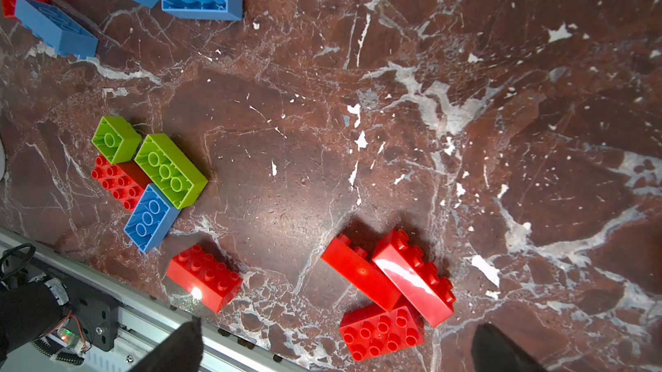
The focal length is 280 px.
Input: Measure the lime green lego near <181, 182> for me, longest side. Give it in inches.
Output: 2.8
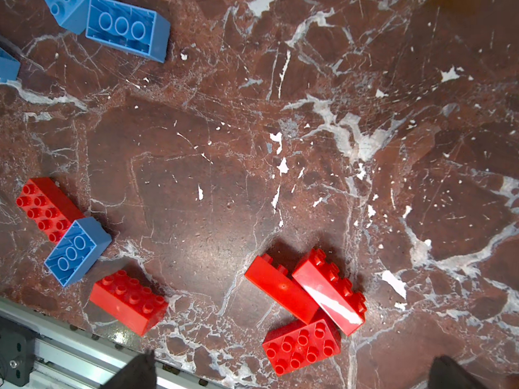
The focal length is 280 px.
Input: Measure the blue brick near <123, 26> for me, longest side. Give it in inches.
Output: 2.8
